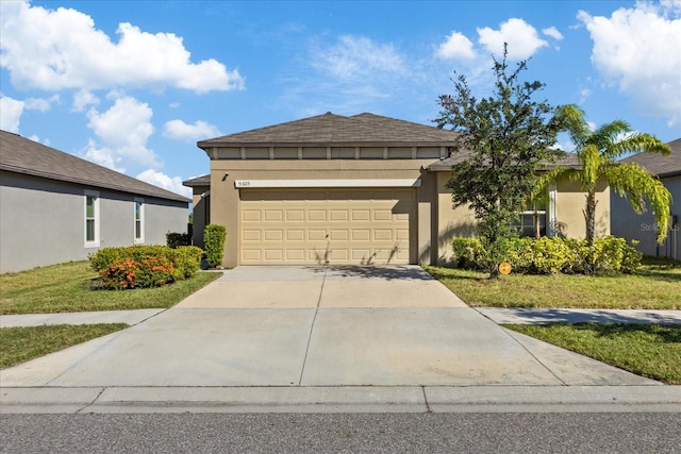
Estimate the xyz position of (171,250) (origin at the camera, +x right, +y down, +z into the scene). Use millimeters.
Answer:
(-4209, 584, 11133)

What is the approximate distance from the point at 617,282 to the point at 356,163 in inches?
310

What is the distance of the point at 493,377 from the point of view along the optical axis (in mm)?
4902

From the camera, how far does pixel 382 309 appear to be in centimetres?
805

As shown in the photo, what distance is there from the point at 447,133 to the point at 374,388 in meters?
12.6

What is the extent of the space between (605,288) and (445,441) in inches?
323

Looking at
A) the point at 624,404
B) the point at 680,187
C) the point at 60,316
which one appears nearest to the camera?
the point at 624,404

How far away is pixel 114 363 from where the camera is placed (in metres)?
5.41

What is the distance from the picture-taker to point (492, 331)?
21.9 feet

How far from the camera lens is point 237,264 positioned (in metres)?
14.3

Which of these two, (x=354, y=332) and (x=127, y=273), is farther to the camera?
(x=127, y=273)

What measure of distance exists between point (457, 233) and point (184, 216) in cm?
1923

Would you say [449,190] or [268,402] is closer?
[268,402]

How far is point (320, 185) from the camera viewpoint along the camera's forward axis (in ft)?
46.6

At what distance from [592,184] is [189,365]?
1157cm

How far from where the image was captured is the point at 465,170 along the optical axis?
10.8 metres

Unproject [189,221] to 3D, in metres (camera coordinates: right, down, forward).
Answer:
(-11.07, -0.39, 32.81)

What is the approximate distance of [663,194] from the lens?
1211 cm

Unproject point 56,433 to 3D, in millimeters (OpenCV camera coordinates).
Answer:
(-2416, 1759, 3801)

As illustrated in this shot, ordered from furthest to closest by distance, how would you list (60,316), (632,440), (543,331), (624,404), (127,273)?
(127,273) → (60,316) → (543,331) → (624,404) → (632,440)

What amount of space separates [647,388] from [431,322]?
3.09m

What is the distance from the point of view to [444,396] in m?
4.51

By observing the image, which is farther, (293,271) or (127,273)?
(293,271)
